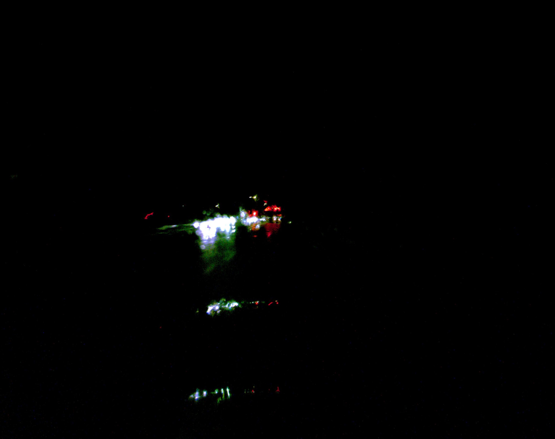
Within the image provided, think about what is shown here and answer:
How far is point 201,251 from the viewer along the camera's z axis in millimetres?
9994

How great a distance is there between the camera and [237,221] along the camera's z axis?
55.8 meters

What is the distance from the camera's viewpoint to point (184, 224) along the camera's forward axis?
4314 cm

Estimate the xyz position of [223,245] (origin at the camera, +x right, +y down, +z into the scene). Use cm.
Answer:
(-337, 154, 1197)

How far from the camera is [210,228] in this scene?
3741 centimetres

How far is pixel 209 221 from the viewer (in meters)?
37.4

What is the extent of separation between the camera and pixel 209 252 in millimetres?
9489

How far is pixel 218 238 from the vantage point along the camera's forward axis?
51.5ft

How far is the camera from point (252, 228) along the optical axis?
56.3 meters

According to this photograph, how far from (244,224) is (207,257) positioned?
4834 centimetres

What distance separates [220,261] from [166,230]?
25.5m

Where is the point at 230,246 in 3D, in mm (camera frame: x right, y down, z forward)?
(-2780, 1540, 11441)

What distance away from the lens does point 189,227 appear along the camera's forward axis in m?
36.9

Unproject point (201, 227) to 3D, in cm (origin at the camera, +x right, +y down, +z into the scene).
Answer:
(-1421, 158, 3698)
